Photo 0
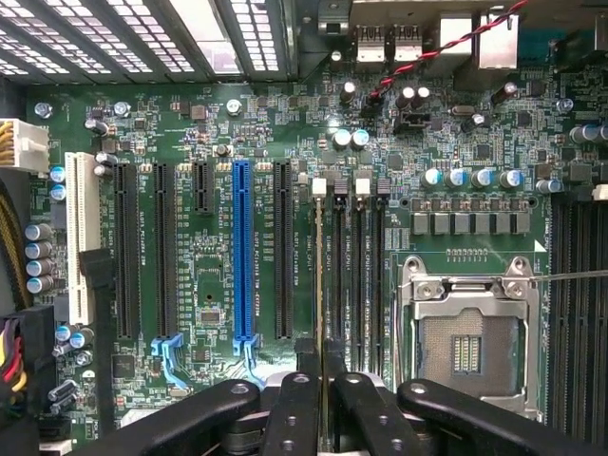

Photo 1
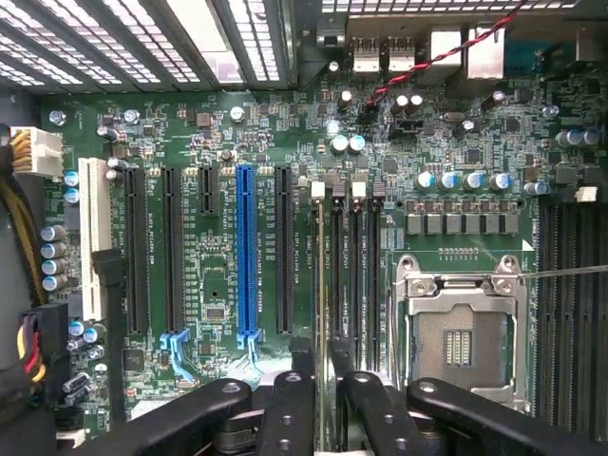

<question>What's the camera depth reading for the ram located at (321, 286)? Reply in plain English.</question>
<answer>Somewhere near 204 mm.</answer>
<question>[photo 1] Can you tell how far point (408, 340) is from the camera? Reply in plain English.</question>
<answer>It's 205 mm away.</answer>
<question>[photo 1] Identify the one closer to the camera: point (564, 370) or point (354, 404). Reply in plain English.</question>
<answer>Going with point (354, 404).</answer>
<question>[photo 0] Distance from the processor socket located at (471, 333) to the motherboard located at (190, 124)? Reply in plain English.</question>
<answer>About 184 mm.</answer>
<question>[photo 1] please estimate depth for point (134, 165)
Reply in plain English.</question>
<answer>Somewhere near 208 mm.</answer>
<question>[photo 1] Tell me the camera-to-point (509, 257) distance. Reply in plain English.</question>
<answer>Depth: 205 mm.</answer>
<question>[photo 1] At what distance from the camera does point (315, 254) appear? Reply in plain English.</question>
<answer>I'd say 207 mm.</answer>
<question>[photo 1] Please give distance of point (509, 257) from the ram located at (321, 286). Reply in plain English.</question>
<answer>Just about 105 mm.</answer>
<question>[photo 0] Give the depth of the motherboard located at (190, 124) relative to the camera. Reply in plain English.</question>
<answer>Somewhere near 196 mm.</answer>
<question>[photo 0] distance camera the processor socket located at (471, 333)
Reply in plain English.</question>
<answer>The depth is 195 mm.</answer>
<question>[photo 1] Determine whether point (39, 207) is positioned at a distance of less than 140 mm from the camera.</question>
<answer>no</answer>
